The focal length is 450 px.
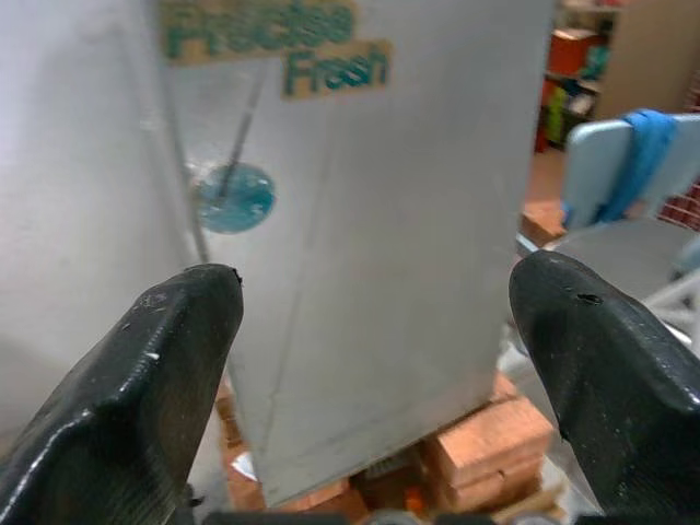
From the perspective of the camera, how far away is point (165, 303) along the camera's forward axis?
0.075m

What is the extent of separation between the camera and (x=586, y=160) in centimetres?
92.9

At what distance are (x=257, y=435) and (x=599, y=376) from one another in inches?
22.82

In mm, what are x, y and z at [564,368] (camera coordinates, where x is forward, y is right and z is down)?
(81, 39, 19)

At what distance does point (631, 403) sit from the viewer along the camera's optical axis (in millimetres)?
64

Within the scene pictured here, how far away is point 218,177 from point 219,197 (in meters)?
0.019

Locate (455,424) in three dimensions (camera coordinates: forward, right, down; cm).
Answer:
(81.4, 18.9, 29.9)

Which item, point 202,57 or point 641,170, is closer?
point 202,57

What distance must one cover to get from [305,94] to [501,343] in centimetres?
57.7

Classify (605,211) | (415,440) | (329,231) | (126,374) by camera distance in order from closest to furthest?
(126,374) < (329,231) < (415,440) < (605,211)

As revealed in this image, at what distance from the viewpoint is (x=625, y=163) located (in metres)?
0.946

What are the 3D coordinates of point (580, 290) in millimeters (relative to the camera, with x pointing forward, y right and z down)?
(79, 41, 5)

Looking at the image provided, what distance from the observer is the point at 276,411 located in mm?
580

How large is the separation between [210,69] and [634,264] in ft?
2.731

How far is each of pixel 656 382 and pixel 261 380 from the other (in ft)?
1.714

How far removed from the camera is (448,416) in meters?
0.802

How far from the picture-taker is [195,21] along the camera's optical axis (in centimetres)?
34.3

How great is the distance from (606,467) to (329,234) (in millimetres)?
431

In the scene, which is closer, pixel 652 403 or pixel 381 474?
pixel 652 403

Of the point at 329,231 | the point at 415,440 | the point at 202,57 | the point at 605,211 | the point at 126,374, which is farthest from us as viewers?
the point at 605,211

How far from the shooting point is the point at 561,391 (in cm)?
8.3

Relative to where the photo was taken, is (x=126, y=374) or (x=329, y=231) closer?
(x=126, y=374)

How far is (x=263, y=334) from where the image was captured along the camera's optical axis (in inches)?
20.19
